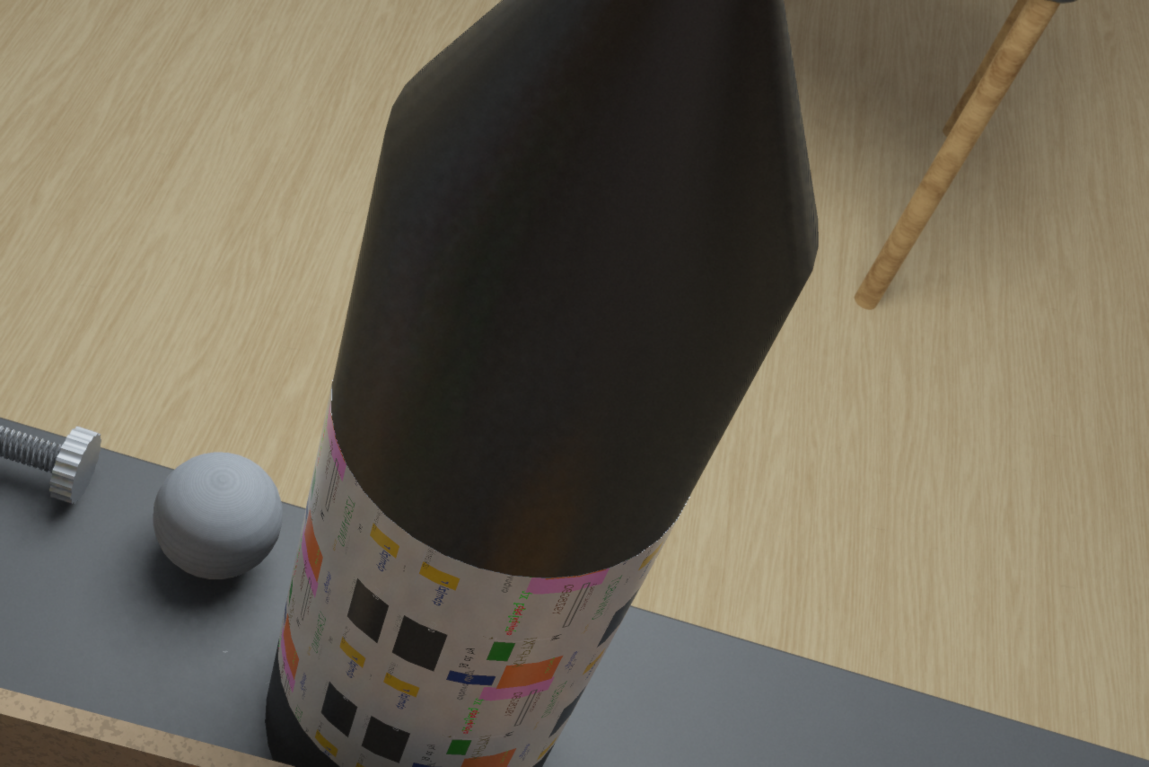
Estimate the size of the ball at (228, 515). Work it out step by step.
Real span ~ 3.9 cm
Edge pixels: (153, 515), (282, 515)
Span in pixels = 282 - 153 = 129 px
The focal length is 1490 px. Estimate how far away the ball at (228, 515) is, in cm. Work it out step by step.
Depth = focal length * real span / span in pixels = 1490 * 3.9 / 129 = 45.0 cm
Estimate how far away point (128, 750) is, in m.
0.360
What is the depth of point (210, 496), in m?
0.451
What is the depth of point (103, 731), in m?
0.359
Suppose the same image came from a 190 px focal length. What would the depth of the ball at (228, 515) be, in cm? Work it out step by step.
Depth = focal length * real span / span in pixels = 190 * 3.9 / 129 = 5.7 cm
